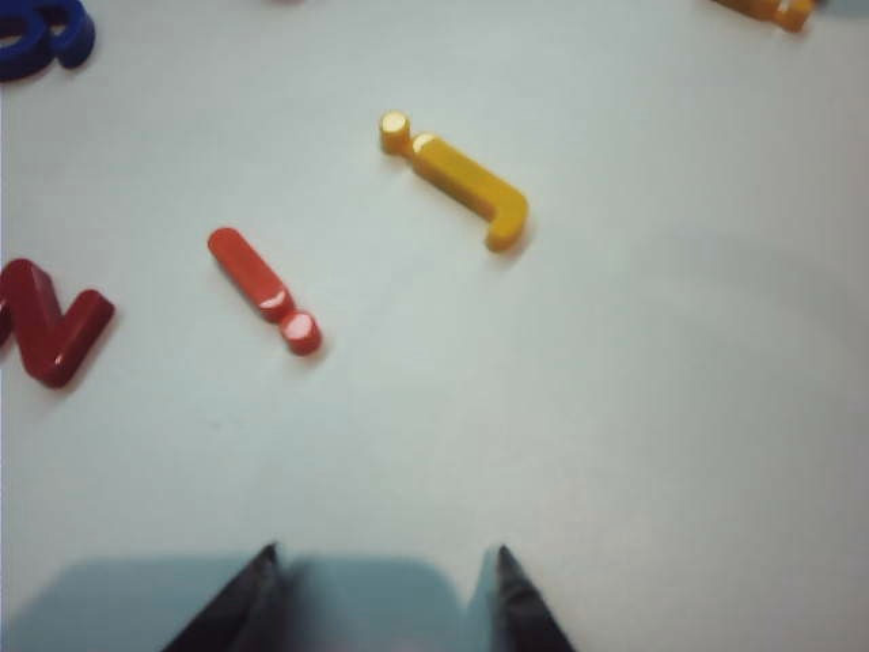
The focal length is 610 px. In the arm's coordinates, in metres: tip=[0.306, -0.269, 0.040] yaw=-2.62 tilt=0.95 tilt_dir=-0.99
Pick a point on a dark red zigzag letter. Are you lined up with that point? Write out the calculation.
Dark red zigzag letter: pixel (56, 340)
Spot straight below the gripper: (397, 579)
Offset right in the picture ~ -0.067 m
Offset up in the picture ~ 0.041 m
Picture right, in the arm's axes = (cos(yaw), sin(yaw)) = (cos(-2.62), sin(-2.62)) = (-0.867, -0.498)
Picture up, in the arm's axes = (-sin(yaw), cos(yaw)) = (0.498, -0.867)
Move = offset right * picture right + offset up * picture up = -0.067 * (-0.867, -0.498) + 0.041 * (0.498, -0.867) = (0.079, -0.002) m
Target = tip + move = (0.306, -0.269) + (0.079, -0.002) = (0.385, -0.271) m
Length of the move = sqrt(0.079**2 + (-0.002)**2) = 0.079 m
Lined up (within 0.02 m)? 0.079 >= 0.02, so no
